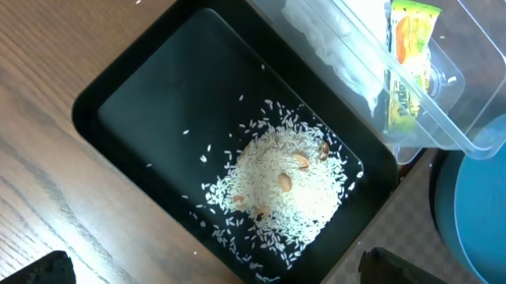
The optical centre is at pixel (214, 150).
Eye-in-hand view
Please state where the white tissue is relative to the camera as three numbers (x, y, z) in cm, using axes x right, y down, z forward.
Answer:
(9.2, -12.3, 30.3)
